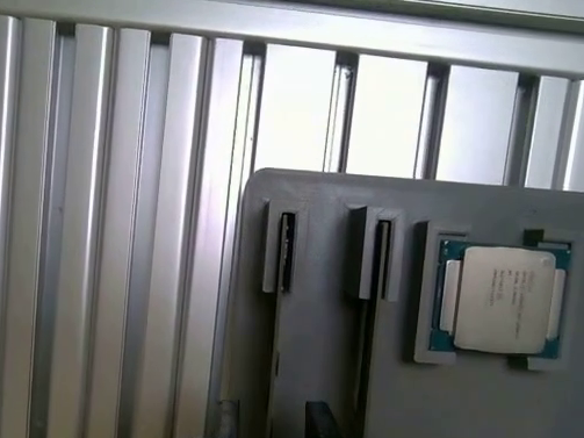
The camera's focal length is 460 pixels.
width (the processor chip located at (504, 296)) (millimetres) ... 37
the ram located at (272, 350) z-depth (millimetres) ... 191
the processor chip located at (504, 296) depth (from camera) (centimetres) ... 18.0
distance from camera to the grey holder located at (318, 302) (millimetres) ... 193
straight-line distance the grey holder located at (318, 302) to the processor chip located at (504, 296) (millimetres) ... 73
